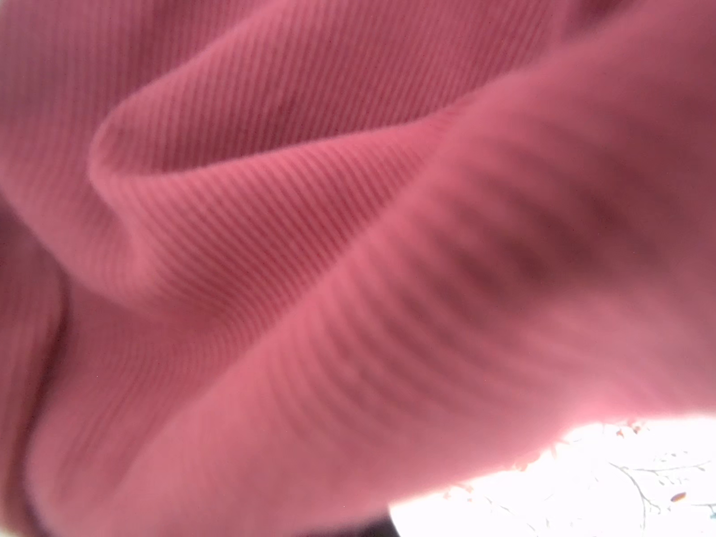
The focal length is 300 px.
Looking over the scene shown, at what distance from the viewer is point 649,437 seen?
0.436ft

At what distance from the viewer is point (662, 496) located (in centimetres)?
14.4

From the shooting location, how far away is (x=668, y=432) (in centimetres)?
13.4

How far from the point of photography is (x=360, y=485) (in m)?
0.055

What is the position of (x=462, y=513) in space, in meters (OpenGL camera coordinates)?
(0.043, -0.096, -0.128)

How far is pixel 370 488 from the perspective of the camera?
56 mm

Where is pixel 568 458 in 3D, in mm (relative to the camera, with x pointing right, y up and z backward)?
(87, -74, -129)

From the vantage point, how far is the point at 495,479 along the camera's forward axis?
0.413ft

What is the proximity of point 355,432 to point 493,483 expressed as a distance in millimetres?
108

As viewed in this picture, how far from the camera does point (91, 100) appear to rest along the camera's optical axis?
5.7 cm

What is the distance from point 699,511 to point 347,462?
20.3 centimetres

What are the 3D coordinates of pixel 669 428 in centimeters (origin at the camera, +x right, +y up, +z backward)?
(13.0, -6.2, -13.3)

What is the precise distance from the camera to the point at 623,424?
0.129m

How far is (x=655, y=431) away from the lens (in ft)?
0.434
